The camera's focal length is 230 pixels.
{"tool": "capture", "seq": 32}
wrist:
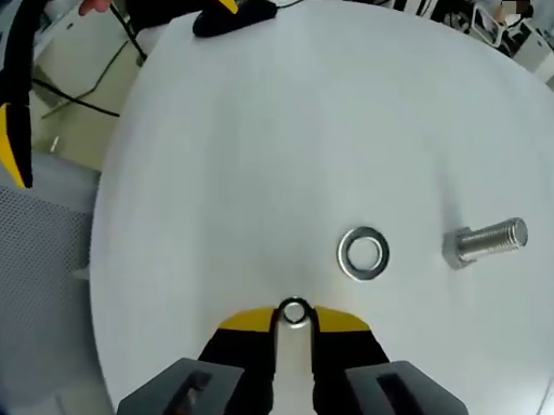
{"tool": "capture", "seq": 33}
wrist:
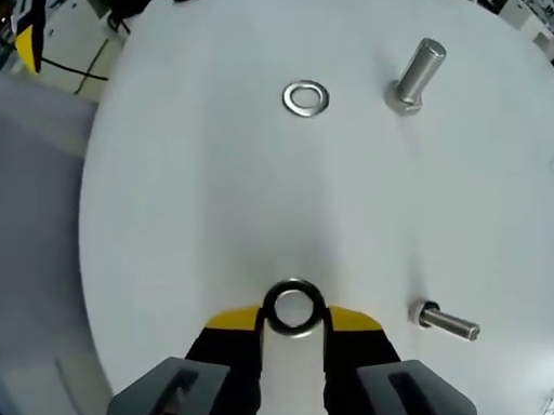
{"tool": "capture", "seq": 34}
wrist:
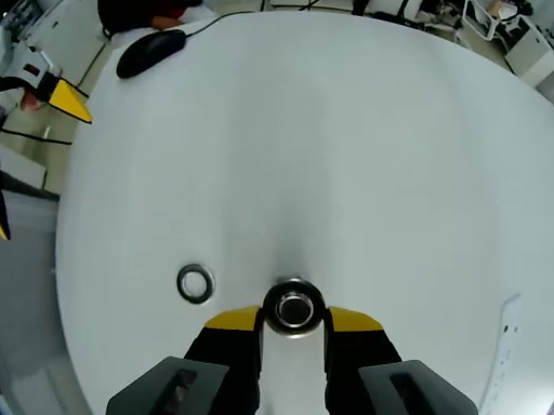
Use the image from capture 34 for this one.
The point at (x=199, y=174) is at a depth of 200 millimeters.
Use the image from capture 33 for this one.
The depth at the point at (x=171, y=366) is 53 millimeters.
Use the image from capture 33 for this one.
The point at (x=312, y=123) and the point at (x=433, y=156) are 99 millimeters apart.
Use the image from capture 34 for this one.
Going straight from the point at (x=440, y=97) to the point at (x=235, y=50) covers 270 millimeters.
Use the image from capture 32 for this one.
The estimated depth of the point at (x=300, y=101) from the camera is 174 millimeters.
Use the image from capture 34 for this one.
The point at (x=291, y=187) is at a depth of 195 millimeters.
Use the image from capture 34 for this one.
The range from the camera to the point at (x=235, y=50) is 235 millimeters.
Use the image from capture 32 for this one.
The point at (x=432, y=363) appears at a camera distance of 109 millimeters.
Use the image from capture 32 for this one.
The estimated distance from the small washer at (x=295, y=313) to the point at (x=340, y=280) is 34 millimeters.
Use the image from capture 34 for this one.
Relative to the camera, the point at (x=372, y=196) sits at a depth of 192 millimeters.
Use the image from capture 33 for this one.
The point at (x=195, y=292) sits 139 millimeters from the camera.
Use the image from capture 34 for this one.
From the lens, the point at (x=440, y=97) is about 217 millimeters away.
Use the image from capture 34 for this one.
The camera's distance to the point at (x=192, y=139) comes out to 208 millimeters.
